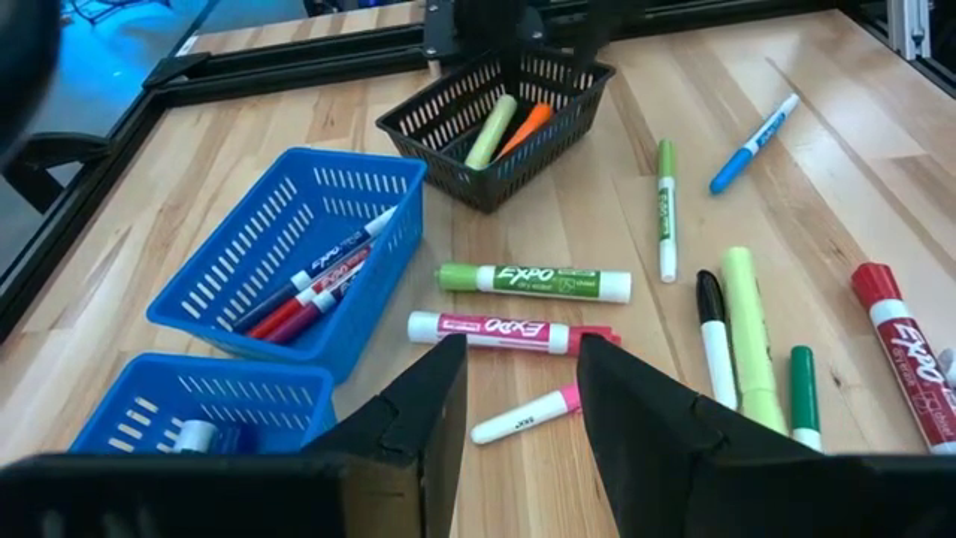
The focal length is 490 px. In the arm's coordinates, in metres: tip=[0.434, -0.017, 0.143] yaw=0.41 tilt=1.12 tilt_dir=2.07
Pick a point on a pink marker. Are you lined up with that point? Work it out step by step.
Pink marker: at (545, 336)
Spot straight below the gripper: below the picture
Gap right in the picture ≈ 0.000 m
Gap up in the picture ≈ 0.098 m
Picture right, in the arm's axes = (cos(yaw), sin(yaw)) = (cos(0.41), sin(0.41)) = (0.917, 0.399)
Picture up, in the arm's axes = (-sin(yaw), cos(yaw)) = (-0.399, 0.917)
Move = gap right × picture right + gap up × picture up = 0.000 × (0.917, 0.399) + 0.098 × (-0.399, 0.917) = (-0.039, 0.090) m
New position = tip + move = (0.434, -0.017) + (-0.039, 0.090) = (0.395, 0.073) m
Distance to move = √((-0.039)² + 0.090²) = 0.098 m
Lined up (within 0.02 m)? 0.098 ≥ 0.02, so no
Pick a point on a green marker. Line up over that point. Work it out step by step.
Green marker: at (583, 284)
Spot straight below the gripper: below the picture
Gap right in the picture ≈ 0.026 m
Gap up in the picture ≈ 0.134 m
Picture right, in the arm's axes = (cos(yaw), sin(yaw)) = (cos(0.41), sin(0.41)) = (0.917, 0.399)
Picture up, in the arm's axes = (-sin(yaw), cos(yaw)) = (-0.399, 0.917)
Move = gap right × picture right + gap up × picture up = 0.026 × (0.917, 0.399) + 0.134 × (-0.399, 0.917) = (-0.030, 0.133) m
New position = tip + move = (0.434, -0.017) + (-0.030, 0.133) = (0.404, 0.116) m
Distance to move = √((-0.030)² + 0.133²) = 0.136 m
Lined up to begin with (within 0.02 m)? 0.136 ≥ 0.02, so no
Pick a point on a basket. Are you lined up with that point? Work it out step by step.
Basket: at (433, 126)
Spot straight below the gripper: below the picture
Gap right in the picture ≈ -0.071 m
Gap up in the picture ≈ 0.297 m
Picture right, in the arm's axes = (cos(yaw), sin(yaw)) = (cos(0.41), sin(0.41)) = (0.917, 0.399)
Picture up, in the arm's axes = (-sin(yaw), cos(yaw)) = (-0.399, 0.917)
Move = gap right × picture right + gap up × picture up = -0.071 × (0.917, 0.399) + 0.297 × (-0.399, 0.917) = (-0.184, 0.244) m
New position = tip + move = (0.434, -0.017) + (-0.184, 0.244) = (0.250, 0.227) m
Distance to move = √((-0.184)² + 0.244²) = 0.306 m
Lined up (within 0.02 m)? 0.306 ≥ 0.02, so no
